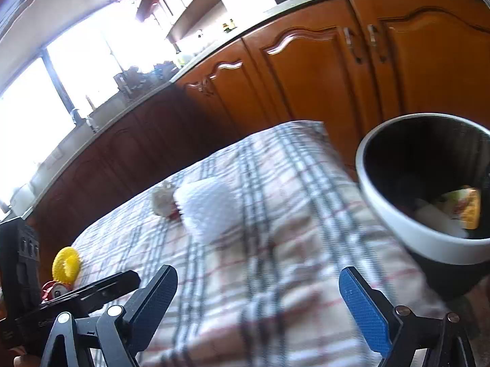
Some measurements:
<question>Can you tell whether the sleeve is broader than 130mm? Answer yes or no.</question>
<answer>no</answer>
